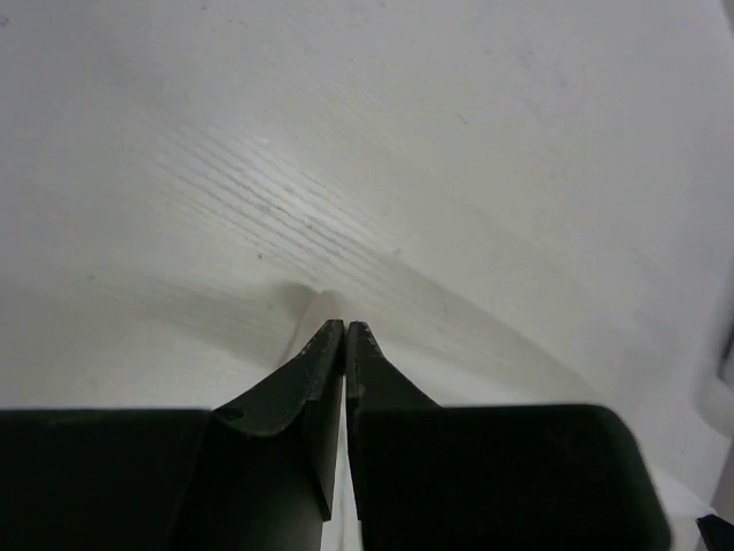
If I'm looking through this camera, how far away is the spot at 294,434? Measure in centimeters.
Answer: 6.1
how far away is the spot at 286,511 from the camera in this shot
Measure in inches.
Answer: 2.5
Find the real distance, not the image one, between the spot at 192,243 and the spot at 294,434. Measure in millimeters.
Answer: 146
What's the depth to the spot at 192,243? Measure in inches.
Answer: 7.4
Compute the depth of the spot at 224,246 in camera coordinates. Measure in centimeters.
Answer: 19.6
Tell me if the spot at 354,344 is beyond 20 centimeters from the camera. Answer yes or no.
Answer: no
